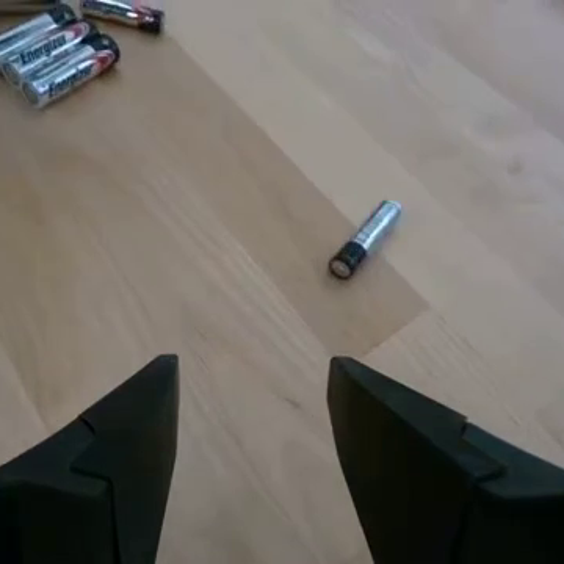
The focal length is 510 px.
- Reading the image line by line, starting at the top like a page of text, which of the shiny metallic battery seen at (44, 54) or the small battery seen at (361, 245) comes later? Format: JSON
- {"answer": "the small battery"}
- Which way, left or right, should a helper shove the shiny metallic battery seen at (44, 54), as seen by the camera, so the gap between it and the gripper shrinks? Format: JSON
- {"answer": "right"}
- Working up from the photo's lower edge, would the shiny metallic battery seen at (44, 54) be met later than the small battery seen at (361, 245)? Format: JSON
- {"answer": "yes"}
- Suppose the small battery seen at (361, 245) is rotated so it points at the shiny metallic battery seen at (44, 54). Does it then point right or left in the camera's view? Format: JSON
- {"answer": "left"}
